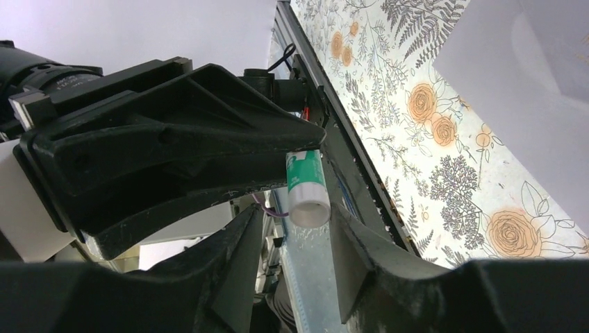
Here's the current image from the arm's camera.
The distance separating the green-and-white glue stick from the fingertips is 0.015 m.
